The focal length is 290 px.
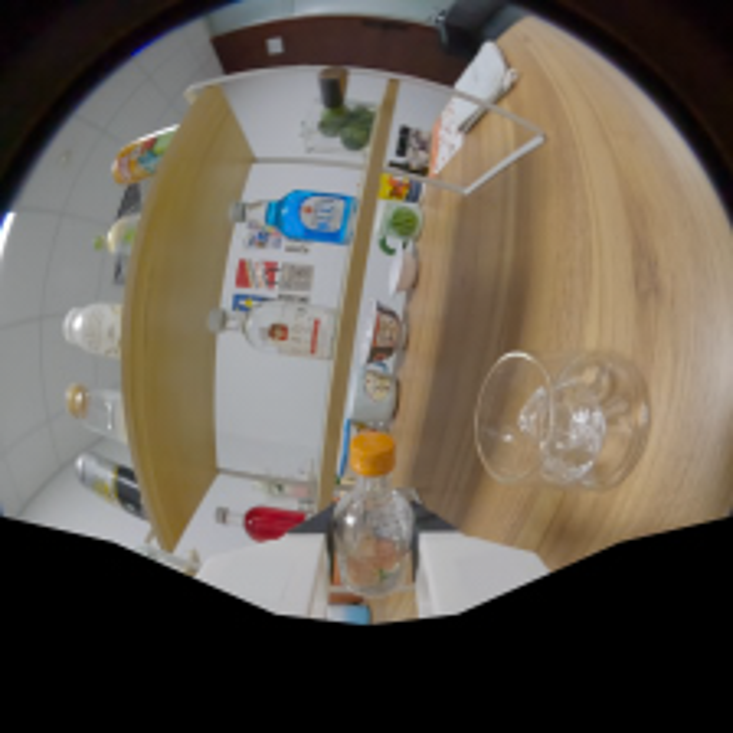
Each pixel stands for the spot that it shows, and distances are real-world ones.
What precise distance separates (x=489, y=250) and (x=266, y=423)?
2.104 m

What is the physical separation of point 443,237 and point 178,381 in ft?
1.490

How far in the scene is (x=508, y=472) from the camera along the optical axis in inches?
4.71

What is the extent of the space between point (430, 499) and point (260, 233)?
2049mm

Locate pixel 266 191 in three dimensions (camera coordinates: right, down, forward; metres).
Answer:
(-0.752, -1.334, 1.753)

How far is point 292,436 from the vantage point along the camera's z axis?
2.140m

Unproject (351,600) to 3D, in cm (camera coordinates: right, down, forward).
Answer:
(-4.3, 67.0, 61.9)

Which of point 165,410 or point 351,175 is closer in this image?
point 165,410

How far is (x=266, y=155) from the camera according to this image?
1.681 meters

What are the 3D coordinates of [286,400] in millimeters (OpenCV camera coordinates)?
(-602, 243, 2080)

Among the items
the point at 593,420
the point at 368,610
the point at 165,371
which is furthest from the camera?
the point at 368,610

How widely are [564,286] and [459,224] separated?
0.854 feet

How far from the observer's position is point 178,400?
9.83 inches

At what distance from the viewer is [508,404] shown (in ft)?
0.484

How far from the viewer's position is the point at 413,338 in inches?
22.12

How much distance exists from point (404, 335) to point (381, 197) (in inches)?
13.03

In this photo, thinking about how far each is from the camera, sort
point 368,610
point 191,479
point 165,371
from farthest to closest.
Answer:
1. point 368,610
2. point 191,479
3. point 165,371

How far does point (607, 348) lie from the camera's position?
130 mm

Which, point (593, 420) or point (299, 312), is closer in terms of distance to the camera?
point (593, 420)

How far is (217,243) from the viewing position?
28.6cm

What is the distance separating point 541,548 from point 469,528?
11.6cm

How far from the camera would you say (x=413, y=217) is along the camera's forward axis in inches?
22.41

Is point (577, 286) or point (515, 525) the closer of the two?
point (577, 286)
